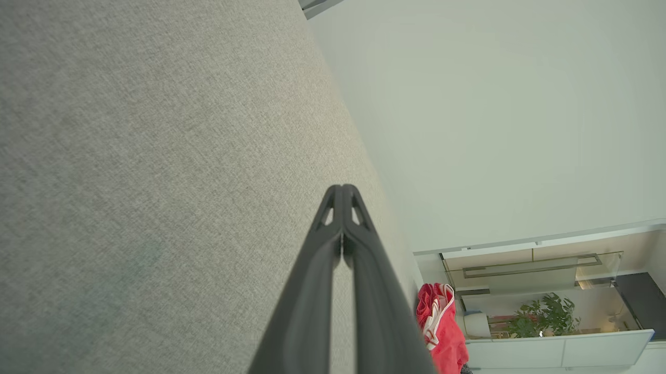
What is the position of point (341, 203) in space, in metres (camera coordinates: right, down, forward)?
(0.003, 0.008, 0.086)

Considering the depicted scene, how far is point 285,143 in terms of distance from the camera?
0.744 feet

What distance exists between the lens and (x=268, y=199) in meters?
0.197

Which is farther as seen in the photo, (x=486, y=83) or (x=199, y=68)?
(x=486, y=83)

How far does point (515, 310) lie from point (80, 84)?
446.0cm

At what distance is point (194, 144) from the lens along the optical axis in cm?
15.4

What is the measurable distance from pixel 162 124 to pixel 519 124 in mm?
807

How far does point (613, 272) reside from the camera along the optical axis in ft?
9.110

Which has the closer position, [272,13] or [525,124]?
[272,13]

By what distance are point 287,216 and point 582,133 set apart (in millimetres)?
836

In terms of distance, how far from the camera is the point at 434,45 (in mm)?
613

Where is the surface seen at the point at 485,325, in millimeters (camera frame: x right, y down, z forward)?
(2188, 2102, 3530)

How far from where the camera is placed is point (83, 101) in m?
0.113

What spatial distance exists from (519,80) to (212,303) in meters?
0.772

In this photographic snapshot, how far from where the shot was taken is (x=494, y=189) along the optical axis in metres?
0.793

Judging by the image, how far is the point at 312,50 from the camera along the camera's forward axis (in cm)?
35.0

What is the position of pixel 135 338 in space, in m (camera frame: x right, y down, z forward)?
(-0.098, 0.080, 0.120)

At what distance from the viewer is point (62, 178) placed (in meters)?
0.104

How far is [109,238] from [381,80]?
0.691 metres

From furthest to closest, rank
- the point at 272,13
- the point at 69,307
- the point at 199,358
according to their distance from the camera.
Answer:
the point at 272,13 → the point at 199,358 → the point at 69,307

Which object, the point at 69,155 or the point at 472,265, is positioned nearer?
the point at 69,155

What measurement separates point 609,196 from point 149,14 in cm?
111.7

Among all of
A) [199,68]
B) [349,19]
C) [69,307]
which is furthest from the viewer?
[349,19]
